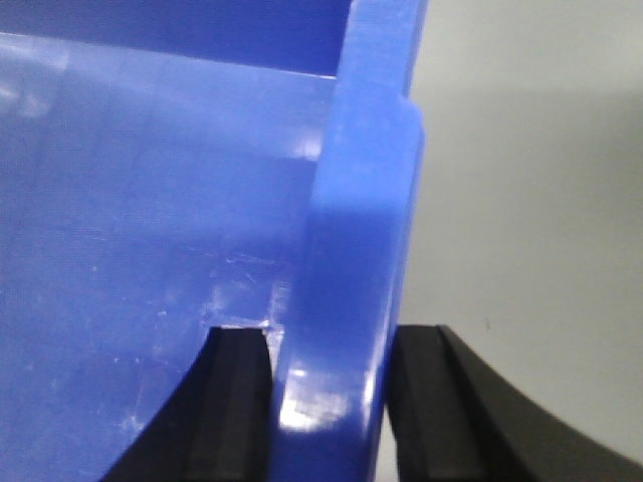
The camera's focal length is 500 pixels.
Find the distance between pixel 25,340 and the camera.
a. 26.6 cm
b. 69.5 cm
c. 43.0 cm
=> a
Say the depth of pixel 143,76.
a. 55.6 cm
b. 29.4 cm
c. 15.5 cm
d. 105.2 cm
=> b
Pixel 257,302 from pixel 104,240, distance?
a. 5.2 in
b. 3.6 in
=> b
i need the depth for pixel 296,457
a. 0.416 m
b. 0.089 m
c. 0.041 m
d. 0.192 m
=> b
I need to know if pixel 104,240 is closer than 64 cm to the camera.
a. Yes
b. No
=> a
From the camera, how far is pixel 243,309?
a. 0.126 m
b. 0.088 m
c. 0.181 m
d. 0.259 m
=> d
